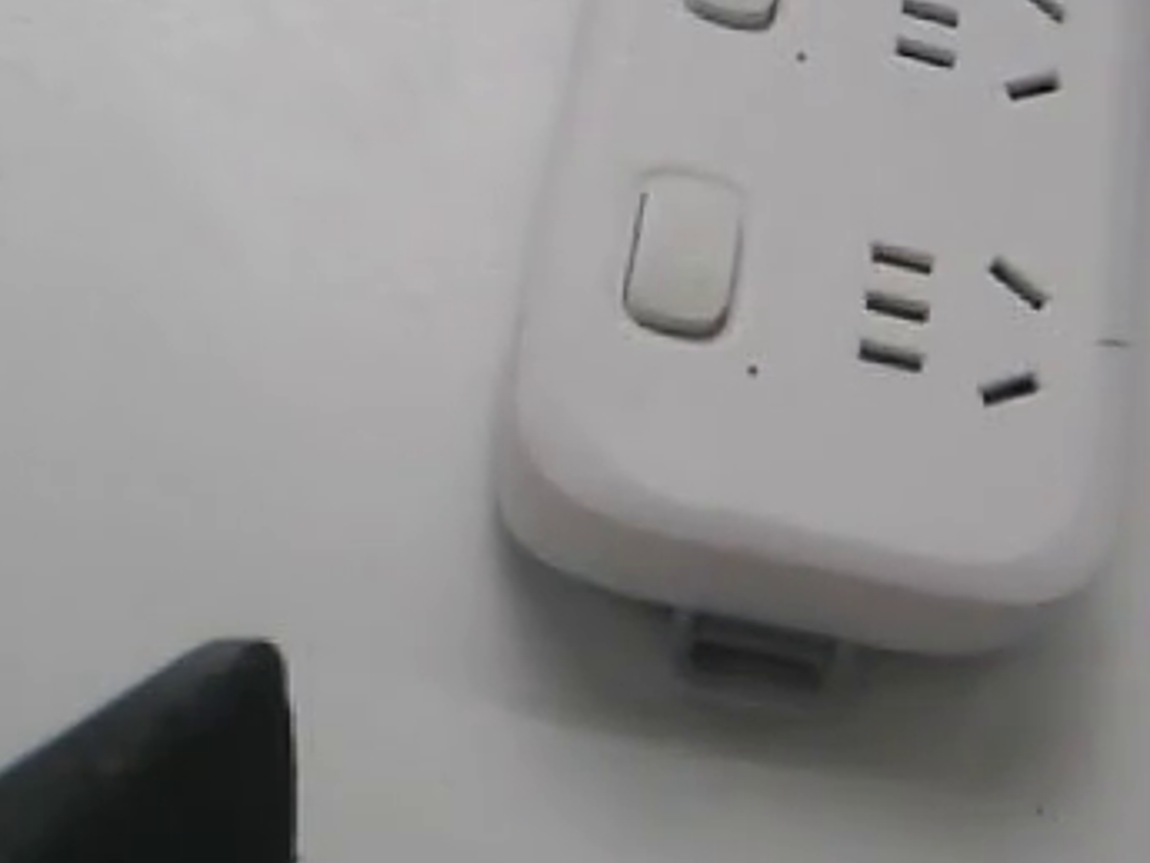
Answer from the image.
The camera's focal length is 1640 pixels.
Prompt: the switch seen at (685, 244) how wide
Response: 11 millimetres

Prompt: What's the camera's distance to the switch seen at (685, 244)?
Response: 183 millimetres

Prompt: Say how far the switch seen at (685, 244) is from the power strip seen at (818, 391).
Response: 23 millimetres

